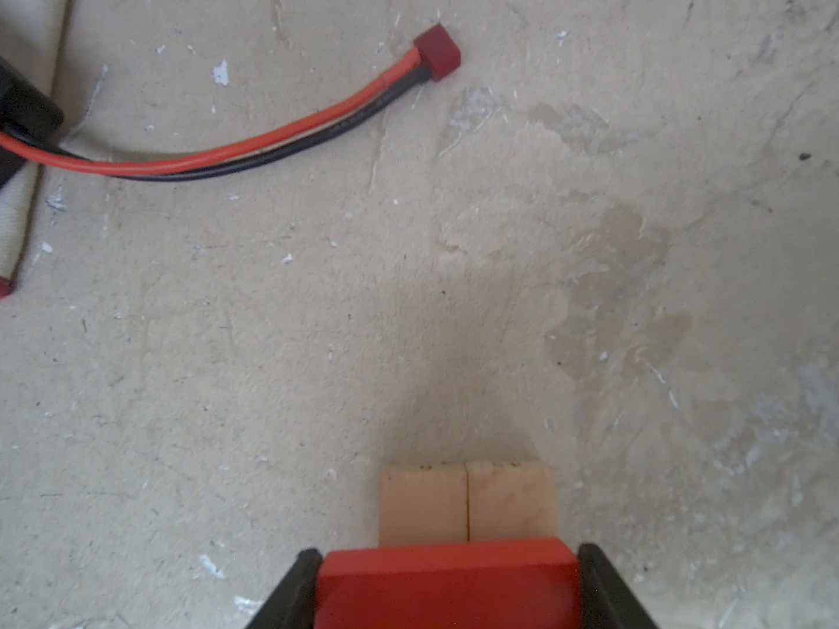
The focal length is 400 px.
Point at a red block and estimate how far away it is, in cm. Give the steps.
Pixel: (440, 622)
Opposite edges: (316, 620), (580, 620)
Apparent span = 580 - 316 = 264 px
Actual span ~ 5.7 cm
Distance from the camera = focal length * actual span / apparent span = 400 * 5.7 / 264 = 8.6 cm
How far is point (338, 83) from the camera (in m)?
0.137
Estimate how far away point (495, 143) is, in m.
0.136
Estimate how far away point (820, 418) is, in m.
0.129
